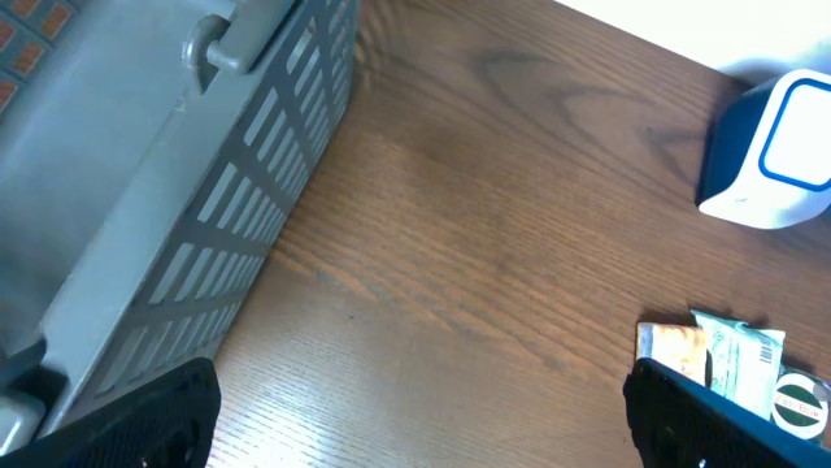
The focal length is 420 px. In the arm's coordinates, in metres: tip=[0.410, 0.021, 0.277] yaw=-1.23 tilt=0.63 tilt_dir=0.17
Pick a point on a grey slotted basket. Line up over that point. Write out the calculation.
Grey slotted basket: at (177, 316)
Where the gripper would land: (378, 325)
Error right in the picture: about -0.098 m
Error up in the picture: about 0.011 m
Picture right, in the arm's axes = (cos(yaw), sin(yaw)) = (cos(-1.23), sin(-1.23)) = (0.334, -0.942)
Picture up, in the arm's axes = (-sin(yaw), cos(yaw)) = (0.942, 0.334)
Move = error right * picture right + error up * picture up = -0.098 * (0.334, -0.942) + 0.011 * (0.942, 0.334) = (-0.022, 0.096) m
New position = tip + move = (0.410, 0.021) + (-0.022, 0.096) = (0.388, 0.117) m
Distance to move = sqrt((-0.022)^2 + 0.096^2) = 0.098 m
Lined up already (within 0.02 m)? 0.098 >= 0.02, so no
